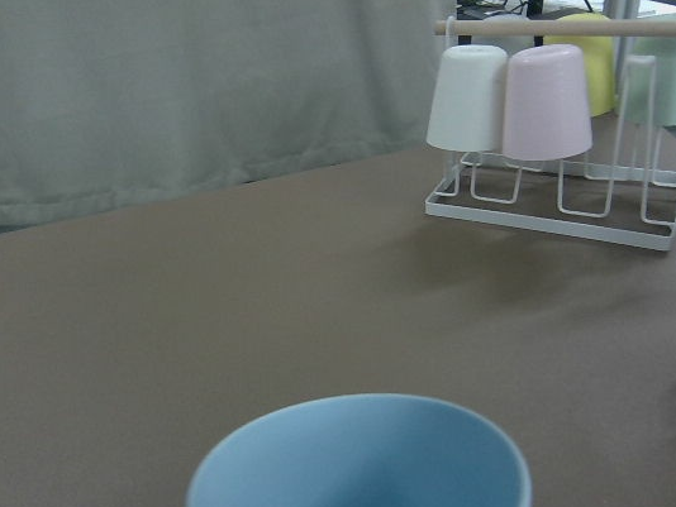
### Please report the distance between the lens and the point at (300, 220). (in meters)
About 0.640 m.

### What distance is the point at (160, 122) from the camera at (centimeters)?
About 123.3 cm.

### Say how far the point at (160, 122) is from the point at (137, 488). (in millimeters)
About 995 mm.

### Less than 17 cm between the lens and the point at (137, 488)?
No.

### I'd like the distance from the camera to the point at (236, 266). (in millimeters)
About 579 mm.

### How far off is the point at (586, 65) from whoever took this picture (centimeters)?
About 54.6 cm.

